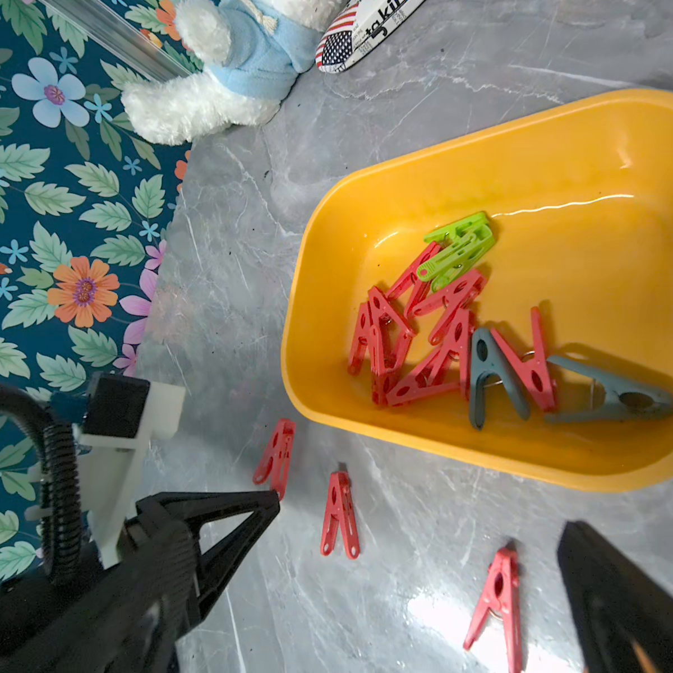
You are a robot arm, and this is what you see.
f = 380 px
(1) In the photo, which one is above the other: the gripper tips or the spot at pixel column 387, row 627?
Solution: the gripper tips
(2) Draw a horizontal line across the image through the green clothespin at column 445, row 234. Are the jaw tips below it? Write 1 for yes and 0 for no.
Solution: 1
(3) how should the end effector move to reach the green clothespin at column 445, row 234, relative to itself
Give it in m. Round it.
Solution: 0.06 metres to the right / 0.02 metres up / 0.21 metres forward
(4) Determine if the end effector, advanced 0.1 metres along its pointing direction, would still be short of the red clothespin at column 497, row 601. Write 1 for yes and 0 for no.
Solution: 0
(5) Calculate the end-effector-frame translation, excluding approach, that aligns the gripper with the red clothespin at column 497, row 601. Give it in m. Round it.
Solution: 0.07 metres to the right / 0.13 metres down
